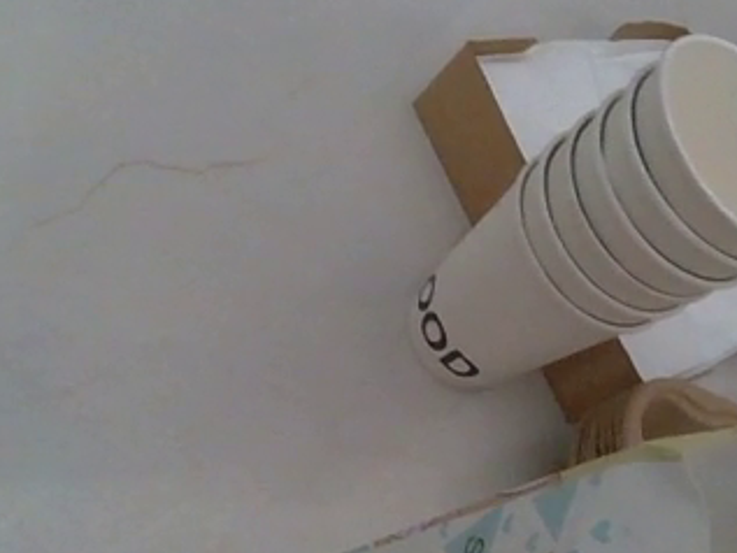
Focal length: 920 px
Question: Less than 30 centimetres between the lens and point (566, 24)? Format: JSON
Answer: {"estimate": false}

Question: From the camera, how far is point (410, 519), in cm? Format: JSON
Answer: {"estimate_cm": 41}

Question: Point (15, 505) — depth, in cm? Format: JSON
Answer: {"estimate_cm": 33}

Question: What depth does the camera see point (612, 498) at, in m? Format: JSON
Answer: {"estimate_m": 0.13}

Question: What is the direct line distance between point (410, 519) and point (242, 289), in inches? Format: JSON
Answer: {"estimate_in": 5}

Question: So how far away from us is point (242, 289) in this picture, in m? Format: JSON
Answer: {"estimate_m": 0.42}

